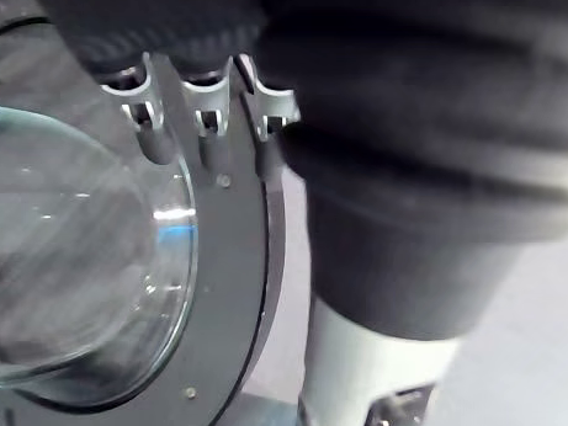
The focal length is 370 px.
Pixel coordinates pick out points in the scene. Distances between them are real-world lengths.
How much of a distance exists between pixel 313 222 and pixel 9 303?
0.24 m

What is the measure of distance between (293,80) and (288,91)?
2.66 inches

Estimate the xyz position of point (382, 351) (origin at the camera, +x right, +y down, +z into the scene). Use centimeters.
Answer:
(2.0, 2.9, 7.6)

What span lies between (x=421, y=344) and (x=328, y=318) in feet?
0.06

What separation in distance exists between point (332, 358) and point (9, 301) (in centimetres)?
23.4

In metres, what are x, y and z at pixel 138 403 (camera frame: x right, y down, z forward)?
(-0.098, 0.128, 0.240)

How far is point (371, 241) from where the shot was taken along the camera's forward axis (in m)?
0.07

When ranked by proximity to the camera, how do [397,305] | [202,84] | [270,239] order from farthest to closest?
[270,239] > [202,84] > [397,305]

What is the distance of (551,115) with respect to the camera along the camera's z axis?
0.05 metres

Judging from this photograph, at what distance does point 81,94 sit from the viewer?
20.3cm

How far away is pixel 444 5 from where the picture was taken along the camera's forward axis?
0.151ft

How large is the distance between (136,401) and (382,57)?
0.27m

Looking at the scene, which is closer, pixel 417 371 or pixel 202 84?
pixel 417 371

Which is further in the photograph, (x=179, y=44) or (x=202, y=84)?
(x=202, y=84)

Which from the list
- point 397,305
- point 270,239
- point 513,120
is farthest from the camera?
point 270,239

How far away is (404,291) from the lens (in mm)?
68

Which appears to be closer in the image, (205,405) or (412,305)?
(412,305)

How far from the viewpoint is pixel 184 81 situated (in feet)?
0.47

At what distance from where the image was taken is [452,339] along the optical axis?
75 mm

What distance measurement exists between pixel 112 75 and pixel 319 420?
107mm

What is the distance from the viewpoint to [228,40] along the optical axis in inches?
2.65

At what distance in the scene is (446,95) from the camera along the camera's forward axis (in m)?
0.05

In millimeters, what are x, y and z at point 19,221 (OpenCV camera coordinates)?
(-153, 5, 209)
